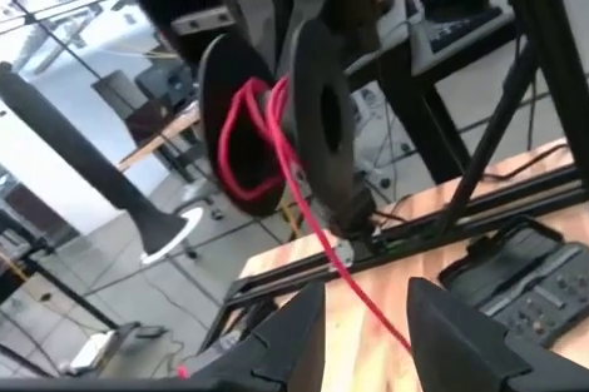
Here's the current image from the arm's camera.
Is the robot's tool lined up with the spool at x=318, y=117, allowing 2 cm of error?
no

